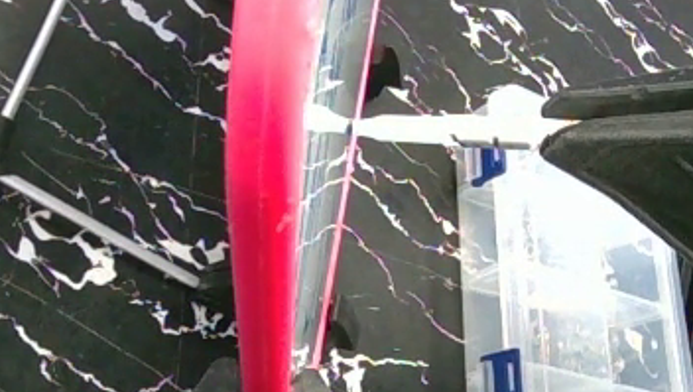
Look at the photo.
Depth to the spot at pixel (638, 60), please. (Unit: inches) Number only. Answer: 25.5
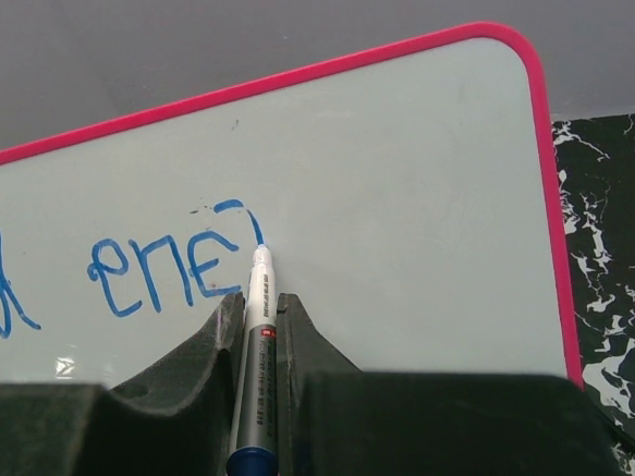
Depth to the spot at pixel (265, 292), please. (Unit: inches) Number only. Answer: 6.2
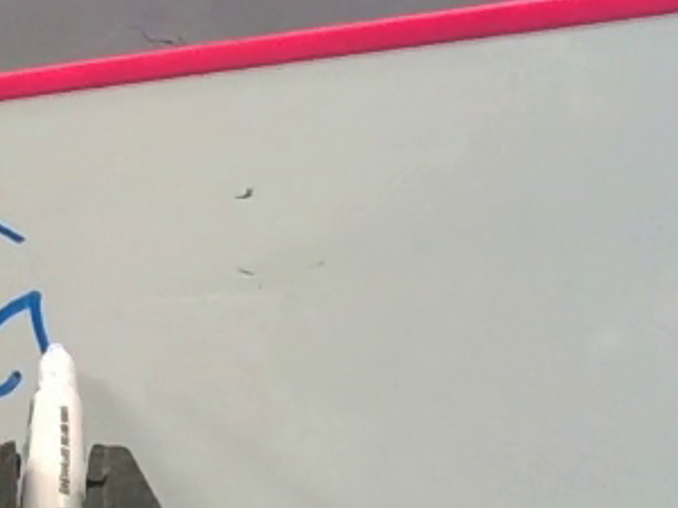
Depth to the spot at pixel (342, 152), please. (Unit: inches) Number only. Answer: 8.0
